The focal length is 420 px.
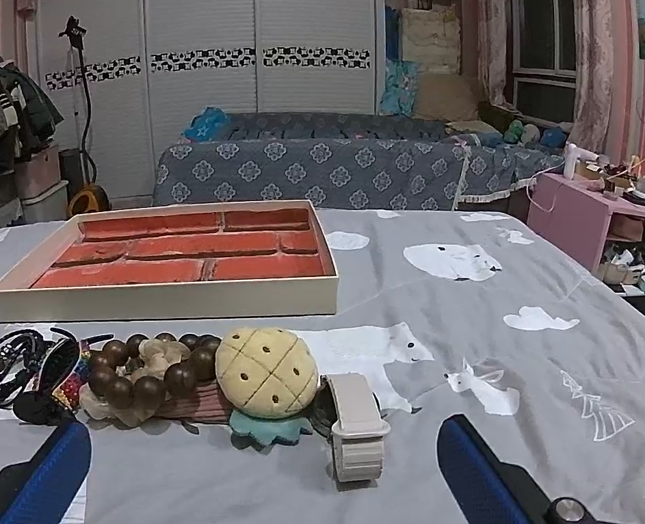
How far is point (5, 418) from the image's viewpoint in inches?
8.15

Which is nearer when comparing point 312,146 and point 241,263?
point 241,263

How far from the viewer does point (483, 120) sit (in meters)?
3.363

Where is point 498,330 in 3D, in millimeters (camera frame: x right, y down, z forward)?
(149, 54, 331)

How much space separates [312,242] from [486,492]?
1.423ft

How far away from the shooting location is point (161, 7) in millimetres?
2884

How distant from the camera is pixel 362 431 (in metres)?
0.186

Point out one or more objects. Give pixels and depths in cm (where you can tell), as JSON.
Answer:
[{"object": "pineapple plush clip", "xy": [266, 371], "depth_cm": 22.6}, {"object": "beige watch", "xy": [356, 432], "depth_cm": 18.5}, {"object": "pink side table", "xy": [624, 217]}, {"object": "tray", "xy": [165, 271], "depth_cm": 42.3}, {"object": "brown bead bracelet", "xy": [150, 369]}]

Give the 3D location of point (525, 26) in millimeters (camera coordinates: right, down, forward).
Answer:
(1796, -2020, 2900)

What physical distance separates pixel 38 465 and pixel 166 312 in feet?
0.900

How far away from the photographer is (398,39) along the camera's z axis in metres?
3.386

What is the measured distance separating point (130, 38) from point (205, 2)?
0.698m

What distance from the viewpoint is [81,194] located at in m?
2.870

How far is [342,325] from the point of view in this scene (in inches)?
13.31

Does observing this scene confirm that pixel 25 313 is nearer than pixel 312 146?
Yes

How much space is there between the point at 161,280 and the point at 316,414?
24.1 cm

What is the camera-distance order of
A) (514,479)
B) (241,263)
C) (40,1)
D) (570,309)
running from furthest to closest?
(40,1) → (241,263) → (570,309) → (514,479)

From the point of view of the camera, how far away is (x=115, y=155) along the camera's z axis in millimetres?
3288
